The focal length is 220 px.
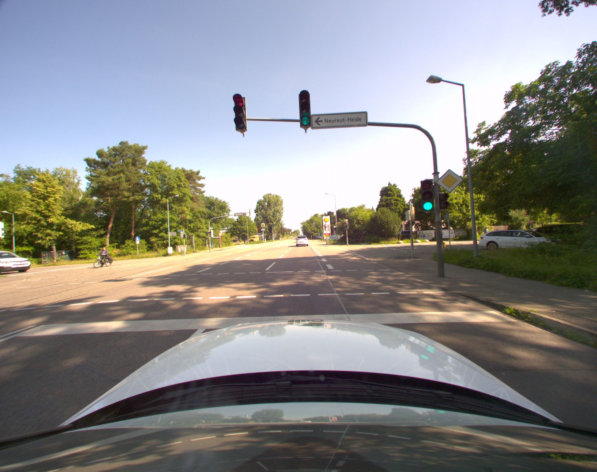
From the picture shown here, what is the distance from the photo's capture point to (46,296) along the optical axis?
24.1 ft

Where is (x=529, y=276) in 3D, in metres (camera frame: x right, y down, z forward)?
(7.39, 1.35, 7.28)

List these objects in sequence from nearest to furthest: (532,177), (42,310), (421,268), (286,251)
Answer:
(42,310)
(421,268)
(532,177)
(286,251)

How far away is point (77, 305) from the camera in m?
5.68

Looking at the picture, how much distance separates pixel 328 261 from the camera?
13315 mm

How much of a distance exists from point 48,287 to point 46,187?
87.7 feet

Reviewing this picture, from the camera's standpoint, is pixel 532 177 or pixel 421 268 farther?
pixel 532 177

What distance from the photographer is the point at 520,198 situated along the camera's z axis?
13751mm

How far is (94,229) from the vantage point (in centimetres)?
3303

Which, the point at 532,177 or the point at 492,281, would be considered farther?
the point at 532,177

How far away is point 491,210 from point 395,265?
38.9 feet

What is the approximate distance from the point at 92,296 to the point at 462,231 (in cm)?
3724

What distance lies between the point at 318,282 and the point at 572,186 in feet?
52.1

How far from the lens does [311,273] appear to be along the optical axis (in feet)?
30.3

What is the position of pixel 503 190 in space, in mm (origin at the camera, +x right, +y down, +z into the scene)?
(15139, -3305, 16866)

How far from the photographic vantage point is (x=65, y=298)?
6.80 metres

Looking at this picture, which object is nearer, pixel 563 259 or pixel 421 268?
pixel 563 259

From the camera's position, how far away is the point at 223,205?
6091cm

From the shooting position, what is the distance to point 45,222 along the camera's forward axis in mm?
26078

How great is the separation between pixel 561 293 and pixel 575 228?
868 centimetres

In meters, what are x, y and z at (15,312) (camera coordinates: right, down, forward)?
(-7.03, 1.88, 5.46)

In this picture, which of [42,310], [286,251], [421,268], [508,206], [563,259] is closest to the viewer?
[42,310]

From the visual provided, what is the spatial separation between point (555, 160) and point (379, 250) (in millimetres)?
11602
